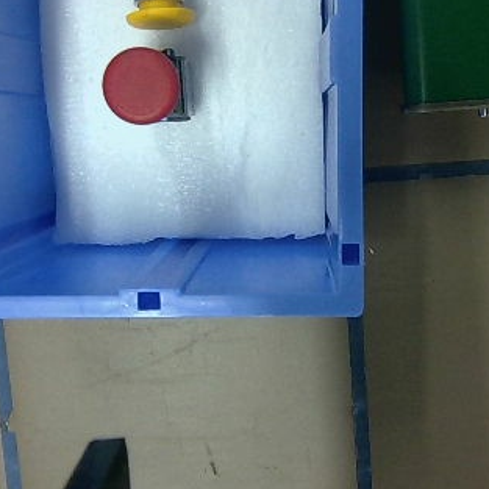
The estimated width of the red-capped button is 4 centimeters.
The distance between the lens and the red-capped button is 36 centimeters.
